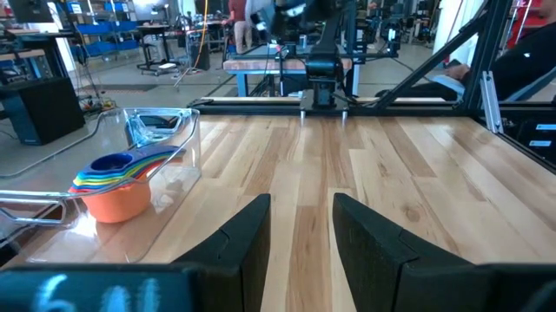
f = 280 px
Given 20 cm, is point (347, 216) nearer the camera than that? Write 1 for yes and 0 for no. 1
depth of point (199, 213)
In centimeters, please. 38.9 cm
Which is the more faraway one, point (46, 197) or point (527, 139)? point (527, 139)
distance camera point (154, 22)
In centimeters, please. 427.9 cm
